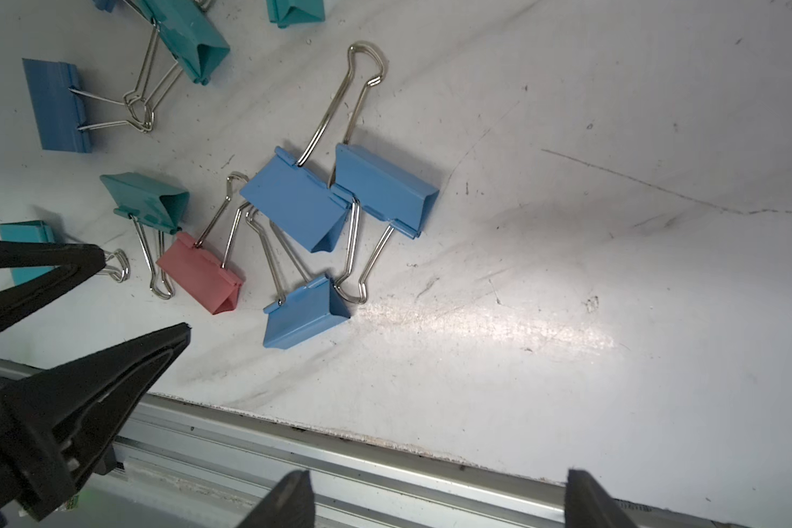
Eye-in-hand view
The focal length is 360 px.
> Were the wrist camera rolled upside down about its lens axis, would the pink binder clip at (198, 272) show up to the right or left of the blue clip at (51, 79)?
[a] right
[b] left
b
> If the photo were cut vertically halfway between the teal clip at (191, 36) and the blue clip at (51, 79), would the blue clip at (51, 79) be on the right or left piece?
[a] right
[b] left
b
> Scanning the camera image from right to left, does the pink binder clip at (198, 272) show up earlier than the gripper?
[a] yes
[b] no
b
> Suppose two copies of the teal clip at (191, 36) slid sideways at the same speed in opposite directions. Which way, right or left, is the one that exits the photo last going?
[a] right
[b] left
a
